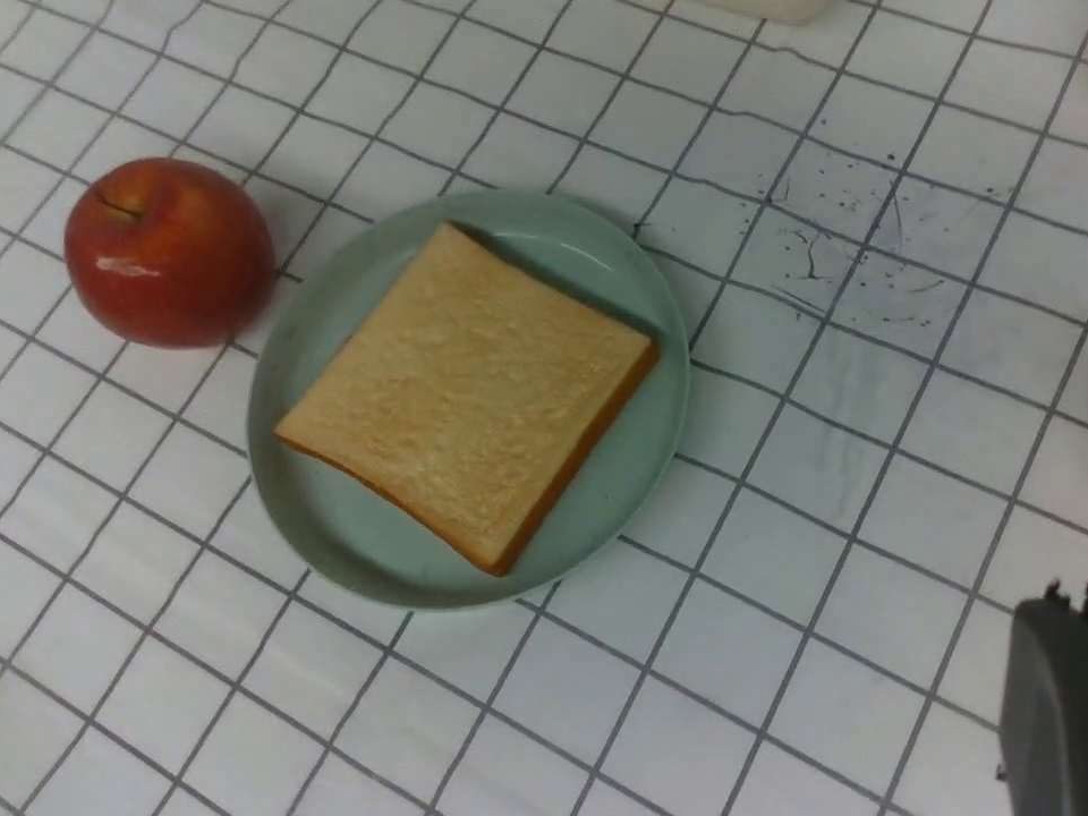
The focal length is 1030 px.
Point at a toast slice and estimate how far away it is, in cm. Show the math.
Position in the image: (462, 404)
Edges: (391, 501), (543, 284)
Size in the image = sqrt((543 - 391)^2 + (501 - 284)^2) = 265 px
True size ≈ 10.7 cm
Distance from the camera = focal length * true size / size in the image = 1030 * 10.7 / 265 = 41.6 cm
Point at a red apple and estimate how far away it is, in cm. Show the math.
Position in the image: (170, 247)
Edges: (170, 159), (170, 347)
Size in the image = 347 - 159 = 188 px
True size ≈ 7.8 cm
Distance from the camera = focal length * true size / size in the image = 1030 * 7.8 / 188 = 42.7 cm
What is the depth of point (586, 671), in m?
0.39
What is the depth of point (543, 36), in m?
0.52
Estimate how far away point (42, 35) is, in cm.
57.6
